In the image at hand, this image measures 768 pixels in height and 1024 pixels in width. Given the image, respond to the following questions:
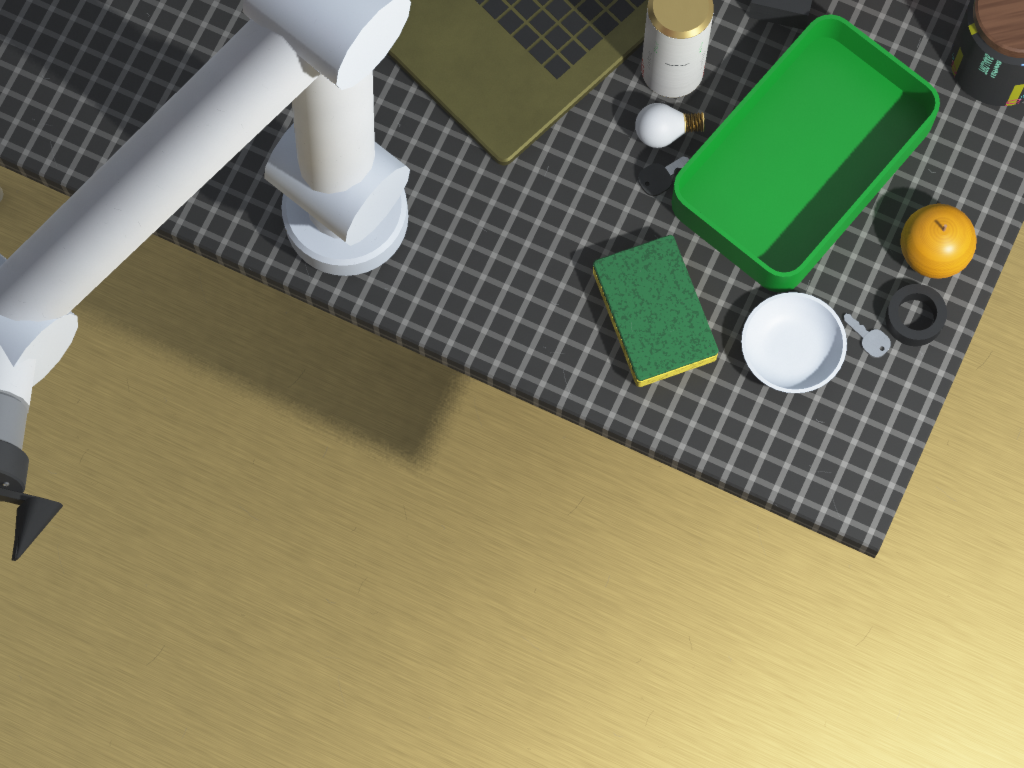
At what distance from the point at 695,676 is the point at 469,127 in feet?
3.094

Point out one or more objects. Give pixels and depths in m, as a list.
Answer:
- bowl (794,342): 2.091 m
- can (676,45): 2.042 m

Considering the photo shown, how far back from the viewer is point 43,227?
6.209ft

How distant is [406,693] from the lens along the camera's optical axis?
2863 mm

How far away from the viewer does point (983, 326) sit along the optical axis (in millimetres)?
2972

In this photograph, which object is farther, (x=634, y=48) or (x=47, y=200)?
(x=47, y=200)

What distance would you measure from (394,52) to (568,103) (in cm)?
15.5

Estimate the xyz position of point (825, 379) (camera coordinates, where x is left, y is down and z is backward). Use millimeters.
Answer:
(-255, -4, -2063)

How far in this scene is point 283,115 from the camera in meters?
2.153

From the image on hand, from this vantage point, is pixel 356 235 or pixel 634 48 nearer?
pixel 356 235

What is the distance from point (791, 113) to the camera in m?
2.146

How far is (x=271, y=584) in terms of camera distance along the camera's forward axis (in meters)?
2.898

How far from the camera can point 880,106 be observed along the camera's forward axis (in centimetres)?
214.7

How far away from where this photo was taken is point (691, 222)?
6.909 feet

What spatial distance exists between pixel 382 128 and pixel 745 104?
0.307 m

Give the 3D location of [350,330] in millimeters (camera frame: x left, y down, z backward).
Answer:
(189, -63, -2979)

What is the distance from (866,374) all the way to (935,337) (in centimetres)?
6.5

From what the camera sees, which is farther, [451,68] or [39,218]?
[39,218]
